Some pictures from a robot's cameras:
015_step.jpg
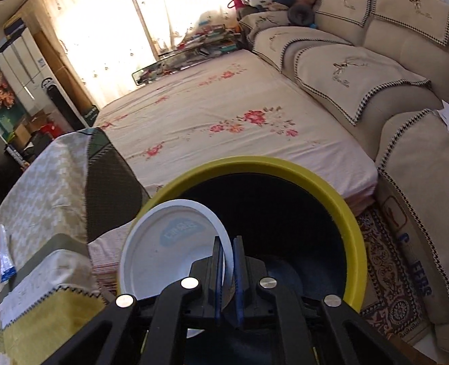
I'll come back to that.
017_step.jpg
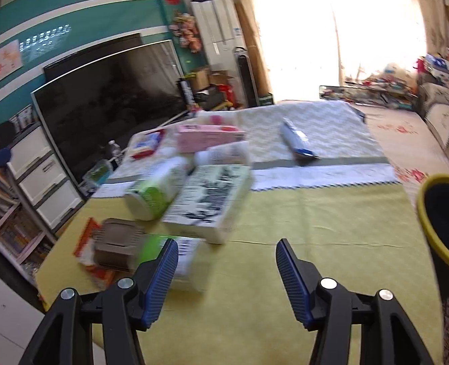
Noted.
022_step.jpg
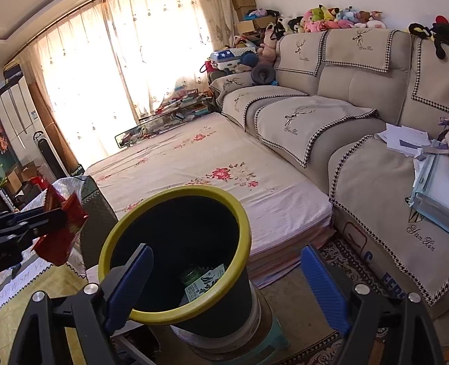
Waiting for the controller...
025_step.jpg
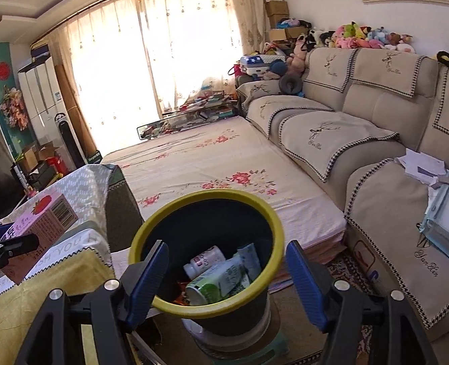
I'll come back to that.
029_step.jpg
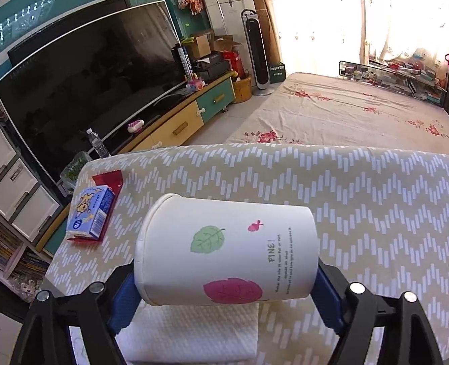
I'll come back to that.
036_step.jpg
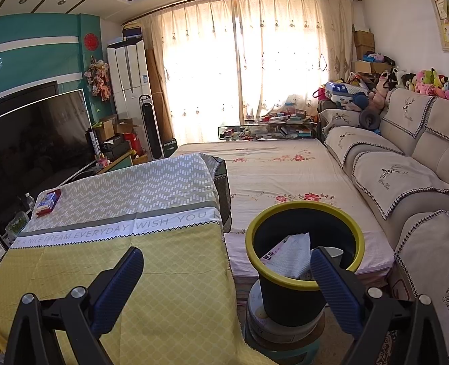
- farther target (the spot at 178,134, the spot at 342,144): The spot at 178,134.
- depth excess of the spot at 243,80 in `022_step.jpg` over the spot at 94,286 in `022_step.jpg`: 180.0 centimeters.
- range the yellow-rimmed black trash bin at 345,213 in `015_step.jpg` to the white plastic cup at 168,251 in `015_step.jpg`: 14.5 centimeters.
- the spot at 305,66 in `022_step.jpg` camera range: 141.3 centimeters.
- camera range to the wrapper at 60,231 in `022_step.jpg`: 14.3 centimeters.
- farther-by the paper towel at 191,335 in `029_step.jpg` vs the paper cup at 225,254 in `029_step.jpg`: 5.0 centimeters.
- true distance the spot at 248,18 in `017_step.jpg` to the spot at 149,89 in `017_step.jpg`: 176.2 centimeters.
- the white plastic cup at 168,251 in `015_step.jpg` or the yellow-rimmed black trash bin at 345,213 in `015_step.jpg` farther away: The yellow-rimmed black trash bin.
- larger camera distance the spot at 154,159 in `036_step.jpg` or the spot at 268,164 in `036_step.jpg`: The spot at 154,159 in `036_step.jpg`.
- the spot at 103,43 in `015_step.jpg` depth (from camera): 175.0 centimeters.
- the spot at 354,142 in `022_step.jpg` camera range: 71.3 centimeters.
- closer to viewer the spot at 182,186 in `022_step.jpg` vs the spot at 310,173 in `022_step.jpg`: The spot at 182,186 in `022_step.jpg`.
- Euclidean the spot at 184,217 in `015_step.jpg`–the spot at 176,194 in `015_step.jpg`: 9.7 centimeters.
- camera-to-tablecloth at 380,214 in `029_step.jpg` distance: 16.3 centimeters.
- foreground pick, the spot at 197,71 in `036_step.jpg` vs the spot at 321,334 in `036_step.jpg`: The spot at 321,334 in `036_step.jpg`.
